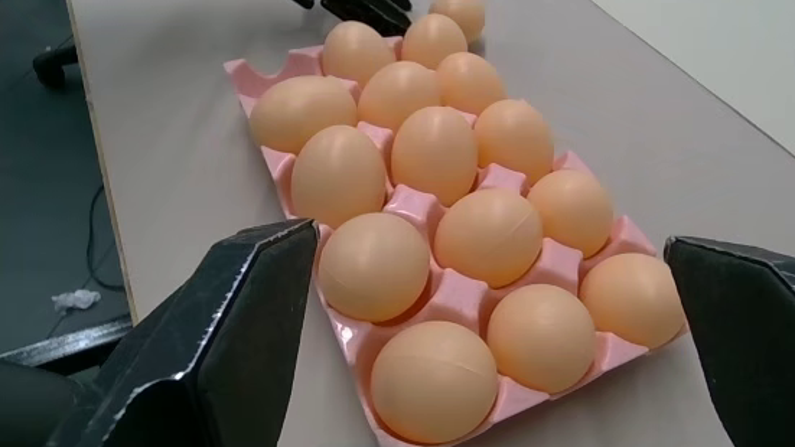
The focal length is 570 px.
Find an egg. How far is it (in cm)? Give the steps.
Location: (435, 372)
Opposite edges: (389, 427), (478, 338)
Size in pixels = √((478 - 389)² + (427 - 338)²) = 126 px
Actual size ≈ 4.1 cm
Distance = focal length × actual size / size in pixels = 570 × 4.1 / 126 = 18.5 cm
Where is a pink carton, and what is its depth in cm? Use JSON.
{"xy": [463, 300], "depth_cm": 21.2}
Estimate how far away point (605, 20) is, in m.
0.473
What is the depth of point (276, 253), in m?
0.079
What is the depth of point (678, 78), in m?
0.422
